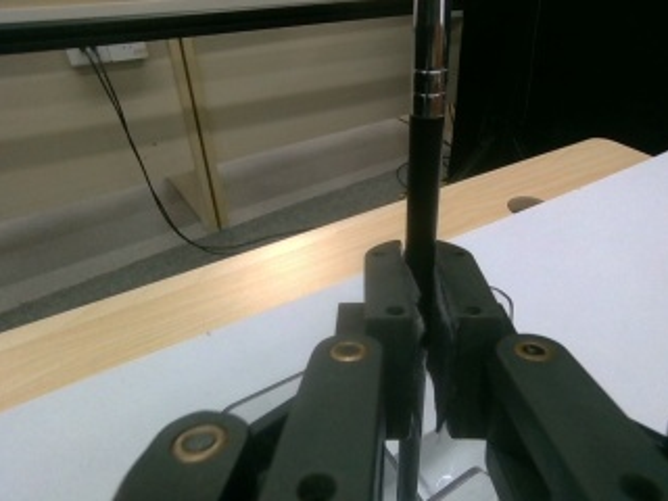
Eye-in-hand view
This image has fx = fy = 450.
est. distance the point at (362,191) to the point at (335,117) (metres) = 0.34
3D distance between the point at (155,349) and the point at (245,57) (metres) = 1.19
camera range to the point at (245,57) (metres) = 1.33
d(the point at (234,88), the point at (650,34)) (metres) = 1.09
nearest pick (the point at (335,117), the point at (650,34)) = point at (650,34)
